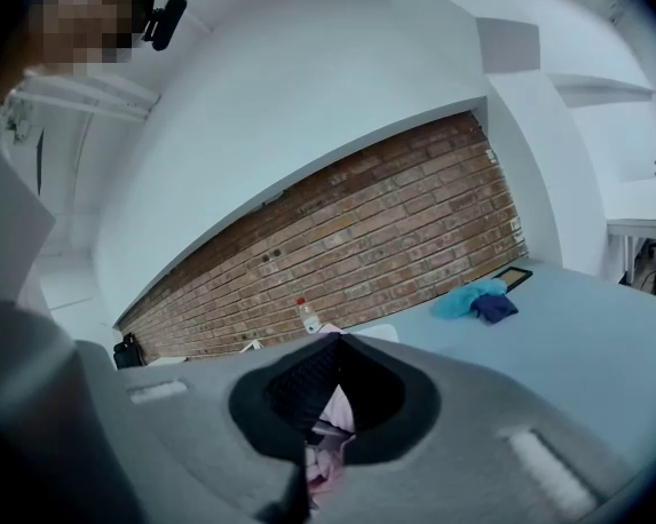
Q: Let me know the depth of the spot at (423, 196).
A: around 0.585 meters
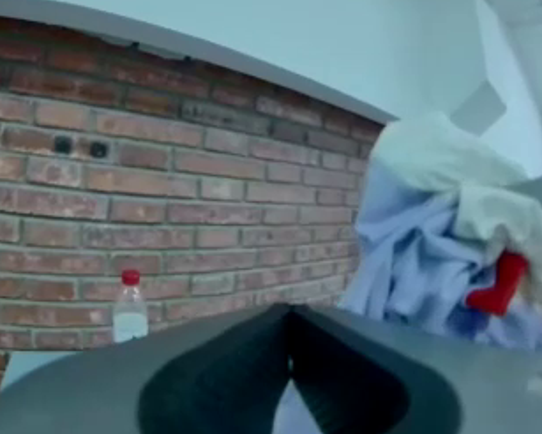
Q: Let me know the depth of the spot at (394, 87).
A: around 0.730 meters
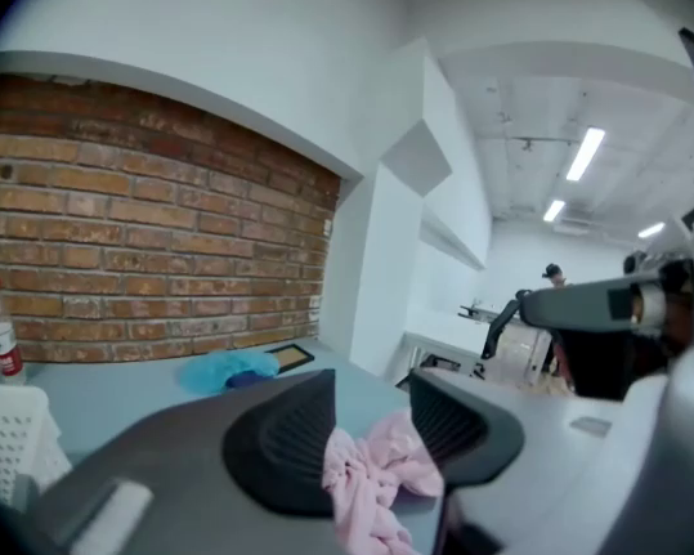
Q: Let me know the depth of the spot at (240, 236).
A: around 0.546 meters
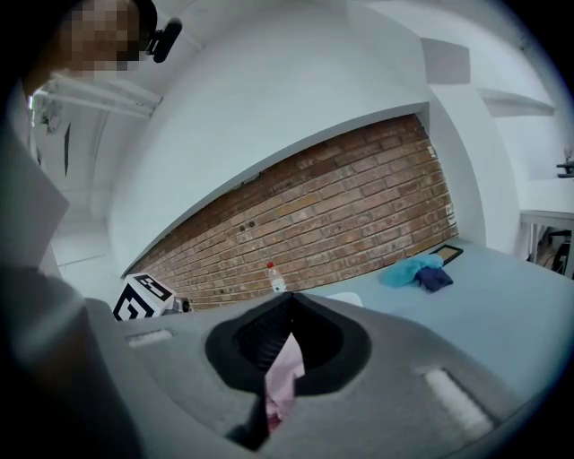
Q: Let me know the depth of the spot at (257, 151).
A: around 0.541 meters
